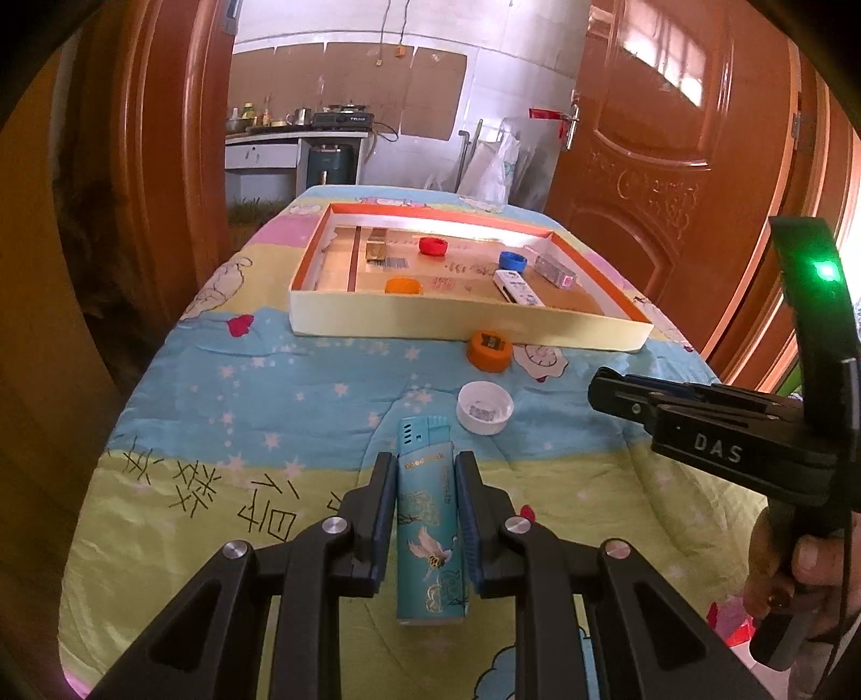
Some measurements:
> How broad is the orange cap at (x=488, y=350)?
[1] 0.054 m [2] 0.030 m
[2]
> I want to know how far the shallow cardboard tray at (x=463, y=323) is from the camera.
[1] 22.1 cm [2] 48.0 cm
[1]
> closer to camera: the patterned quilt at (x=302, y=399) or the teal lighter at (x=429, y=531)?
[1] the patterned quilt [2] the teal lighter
[2]
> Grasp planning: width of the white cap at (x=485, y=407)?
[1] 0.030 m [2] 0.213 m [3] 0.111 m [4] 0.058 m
[1]
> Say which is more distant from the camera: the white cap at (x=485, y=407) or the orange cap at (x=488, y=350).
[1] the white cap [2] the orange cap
[2]
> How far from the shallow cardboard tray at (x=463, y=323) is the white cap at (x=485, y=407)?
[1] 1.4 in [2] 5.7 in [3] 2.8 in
[3]
